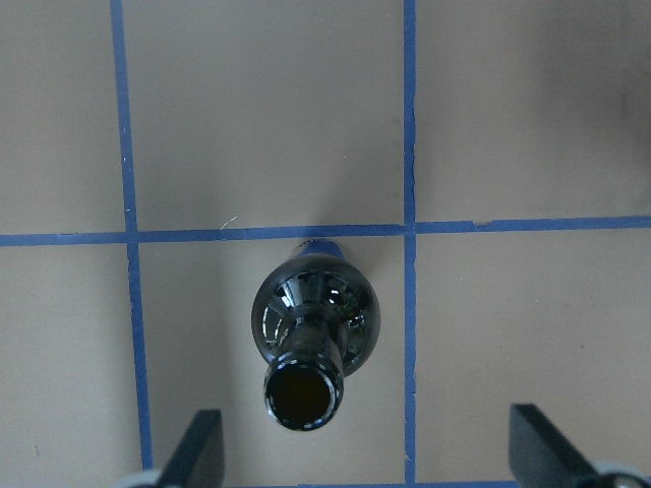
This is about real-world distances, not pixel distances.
Give me the direct distance from the point at x=234, y=23 to the point at x=514, y=357.
Answer:
37.5 cm
What depth does the camera see the point at x=284, y=48 at?
Answer:
39.1 cm
Tell me the distance from the camera to the point at x=199, y=430.
Answer:
13.0 cm
I'd like the distance from the camera to the point at x=272, y=123.
Answer:
39.8 cm
